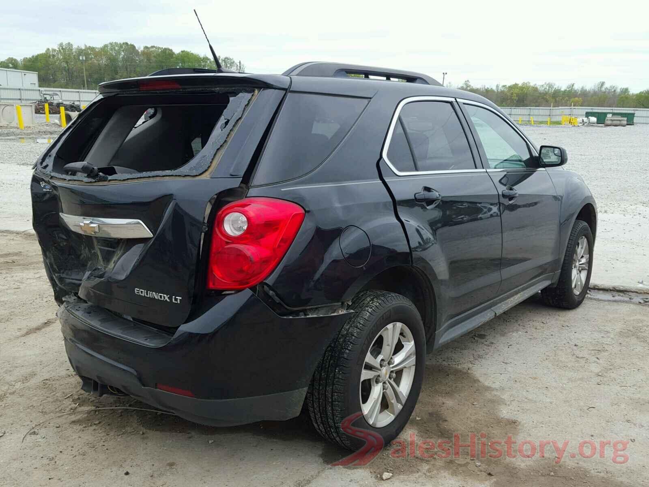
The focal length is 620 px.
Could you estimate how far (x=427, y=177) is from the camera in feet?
11.1

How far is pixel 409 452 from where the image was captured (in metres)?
3.09

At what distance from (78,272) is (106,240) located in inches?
15.9

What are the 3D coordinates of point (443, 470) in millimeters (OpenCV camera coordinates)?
(558, 1067, 2928)

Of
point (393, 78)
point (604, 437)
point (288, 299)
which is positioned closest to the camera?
point (288, 299)

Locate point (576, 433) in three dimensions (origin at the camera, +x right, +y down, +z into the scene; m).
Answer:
(1.33, 1.00, 3.28)

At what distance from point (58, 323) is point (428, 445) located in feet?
10.2

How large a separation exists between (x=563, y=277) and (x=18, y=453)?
162 inches

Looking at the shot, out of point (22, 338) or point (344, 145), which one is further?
point (22, 338)

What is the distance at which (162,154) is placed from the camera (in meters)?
3.85

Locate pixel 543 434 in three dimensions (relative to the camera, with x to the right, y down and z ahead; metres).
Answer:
(1.15, 1.00, 3.28)

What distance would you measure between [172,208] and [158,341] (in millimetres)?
560

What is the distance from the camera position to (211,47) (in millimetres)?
3842

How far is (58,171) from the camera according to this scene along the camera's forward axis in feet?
11.3

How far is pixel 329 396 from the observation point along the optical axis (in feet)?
9.12

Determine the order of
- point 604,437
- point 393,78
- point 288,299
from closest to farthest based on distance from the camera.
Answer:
point 288,299, point 604,437, point 393,78

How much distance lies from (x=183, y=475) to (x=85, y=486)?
43 centimetres

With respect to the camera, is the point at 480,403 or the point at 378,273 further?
the point at 480,403

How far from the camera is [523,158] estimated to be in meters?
4.54

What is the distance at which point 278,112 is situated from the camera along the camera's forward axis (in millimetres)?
2732

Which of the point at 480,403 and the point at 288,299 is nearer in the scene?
the point at 288,299

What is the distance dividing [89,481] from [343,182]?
1.77m

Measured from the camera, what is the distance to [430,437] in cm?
324
